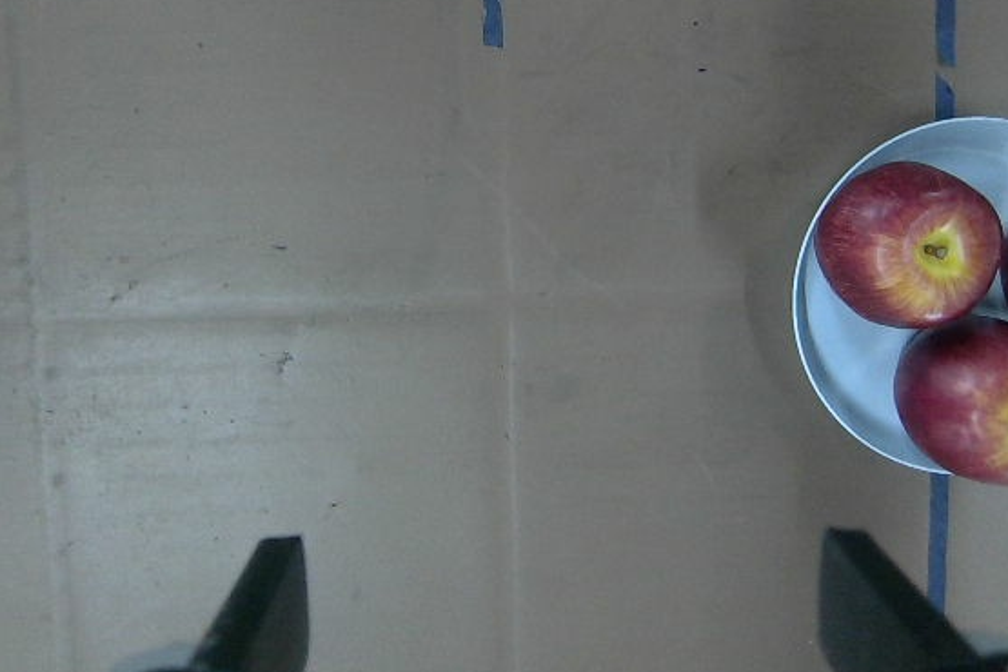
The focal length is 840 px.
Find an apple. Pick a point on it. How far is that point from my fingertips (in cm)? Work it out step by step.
Where the fingertips would meet: at (558, 555), depth: about 16.0 cm
Apple: at (905, 238), depth: about 37.7 cm
Forward = object depth - fingertip depth = 37.7 - 16.0 = 21.7 cm
Right of the fingertips: about 17.2 cm
Down from the fingertips: about -6.4 cm
Straight-line distance = sqrt(forward^2 + right^2 + down^2) = sqrt(21.7^2 + 17.2^2 + (-6.4)^2) = 28.4 cm
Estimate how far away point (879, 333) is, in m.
0.446
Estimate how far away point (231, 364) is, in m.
0.450
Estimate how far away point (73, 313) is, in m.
0.448
